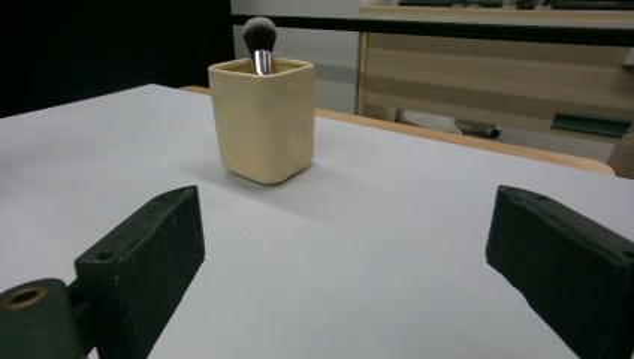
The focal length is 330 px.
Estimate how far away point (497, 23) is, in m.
1.101
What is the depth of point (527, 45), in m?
1.153
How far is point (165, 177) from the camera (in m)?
0.342
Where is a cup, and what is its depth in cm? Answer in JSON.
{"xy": [262, 102], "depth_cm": 27.6}
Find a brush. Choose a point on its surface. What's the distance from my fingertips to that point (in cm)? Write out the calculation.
Where the fingertips would meet: at (342, 197), depth ≈ 11.2 cm
Brush: at (257, 33), depth ≈ 32.5 cm
Ahead = object depth - fingertip depth = 32.5 - 11.2 = 21.3 cm
Right of the fingertips ≈ -6.7 cm
Down from the fingertips ≈ -15.2 cm
Distance = √(ahead² + right² + down²) = √(21.3² + (-6.7)² + (-15.2)²) = 27.0 cm
